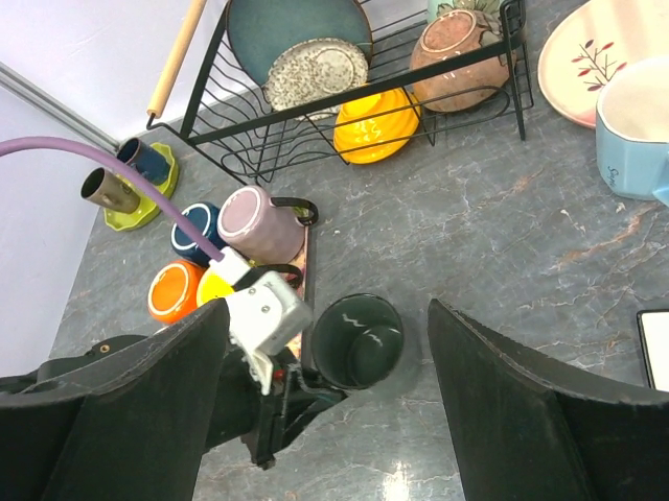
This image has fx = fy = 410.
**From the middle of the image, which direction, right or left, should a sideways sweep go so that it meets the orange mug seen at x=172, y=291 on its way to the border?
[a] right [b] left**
b

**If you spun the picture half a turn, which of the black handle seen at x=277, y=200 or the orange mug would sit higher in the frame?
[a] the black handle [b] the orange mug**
b

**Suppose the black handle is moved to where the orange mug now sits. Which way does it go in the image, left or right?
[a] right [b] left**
b

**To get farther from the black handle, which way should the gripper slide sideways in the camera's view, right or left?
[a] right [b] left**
a

